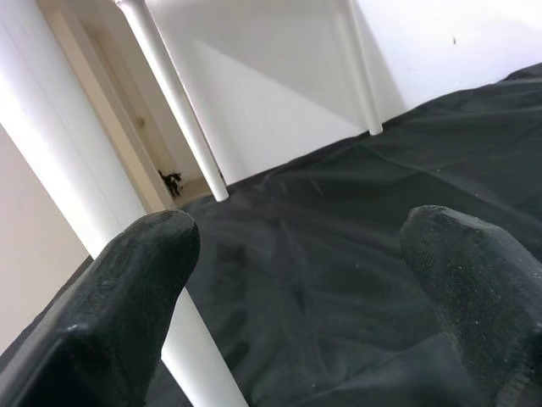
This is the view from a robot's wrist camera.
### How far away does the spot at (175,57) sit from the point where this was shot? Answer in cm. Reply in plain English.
The distance between the lens and the spot at (175,57) is 60.6 centimeters.

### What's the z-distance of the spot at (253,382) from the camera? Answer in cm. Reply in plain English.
The spot at (253,382) lies at roughly 23.3 centimeters from the camera.

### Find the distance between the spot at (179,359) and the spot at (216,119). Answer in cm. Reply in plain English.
The segment joining the spot at (179,359) and the spot at (216,119) has a length of 54.3 centimeters.

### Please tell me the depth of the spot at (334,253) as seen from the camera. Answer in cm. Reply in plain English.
Relative to the camera, the spot at (334,253) sits at a depth of 33.8 centimeters.

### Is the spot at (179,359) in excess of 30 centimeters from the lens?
Nope

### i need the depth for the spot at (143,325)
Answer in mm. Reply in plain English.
Relative to the camera, the spot at (143,325) sits at a depth of 67 millimeters.

